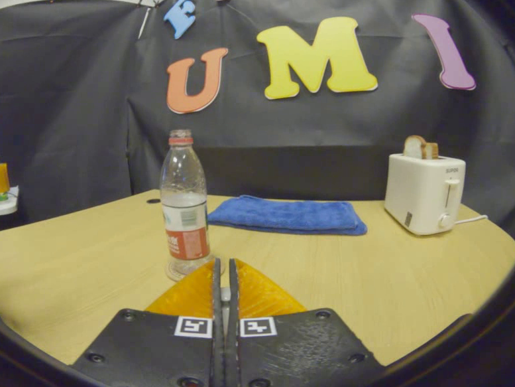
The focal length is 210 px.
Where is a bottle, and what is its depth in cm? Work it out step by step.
Position in the image: (182, 186)
Edges: (161, 206), (206, 202)
Span in the image = sqrt((206 - 161)^2 + (206 - 202)^2) = 45 px
Real span ≈ 5.5 cm
Distance = focal length * real span / span in the image = 210 * 5.5 / 45 = 25.7 cm
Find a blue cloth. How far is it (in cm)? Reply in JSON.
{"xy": [247, 212], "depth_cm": 48.2}
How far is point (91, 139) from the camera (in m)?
0.914
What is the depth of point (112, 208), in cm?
61.8
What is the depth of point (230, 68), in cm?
73.6
